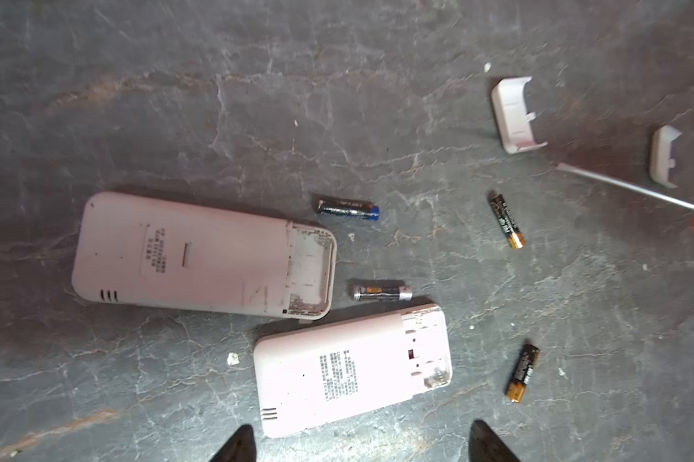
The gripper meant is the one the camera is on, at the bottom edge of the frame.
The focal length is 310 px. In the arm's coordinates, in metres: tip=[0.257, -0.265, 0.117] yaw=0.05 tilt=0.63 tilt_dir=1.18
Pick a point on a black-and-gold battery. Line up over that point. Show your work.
Black-and-gold battery: pixel (528, 358)
Spot straight below the gripper: (313, 372)
Offset right in the picture ≈ 0.168 m
Offset up in the picture ≈ -0.004 m
Picture right, in the arm's axes = (cos(yaw), sin(yaw)) = (cos(0.05), sin(0.05)) = (0.999, 0.050)
Picture up, in the arm's axes = (-sin(yaw), cos(yaw)) = (-0.050, 0.999)
Move = offset right × picture right + offset up × picture up = 0.168 × (0.999, 0.050) + (-0.004) × (-0.050, 0.999) = (0.168, 0.004) m
Goal = tip + move = (0.257, -0.265) + (0.168, 0.004) = (0.425, -0.261) m
Distance to move = √(0.168² + 0.004²) = 0.168 m
Lined up already (within 0.02 m)? 0.168 ≥ 0.02, so no
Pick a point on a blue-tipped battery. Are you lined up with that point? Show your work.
Blue-tipped battery: pixel (330, 205)
Spot straight below the gripper: (313, 372)
Offset right in the picture ≈ 0.012 m
Offset up in the picture ≈ 0.096 m
Picture right, in the arm's axes = (cos(yaw), sin(yaw)) = (cos(0.05), sin(0.05)) = (0.999, 0.050)
Picture up, in the arm's axes = (-sin(yaw), cos(yaw)) = (-0.050, 0.999)
Move = offset right × picture right + offset up × picture up = 0.012 × (0.999, 0.050) + 0.096 × (-0.050, 0.999) = (0.007, 0.097) m
Goal = tip + move = (0.257, -0.265) + (0.007, 0.097) = (0.264, -0.168) m
Distance to move = √(0.007² + 0.097²) = 0.097 m
Lined up (within 0.02 m)? 0.097 ≥ 0.02, so no
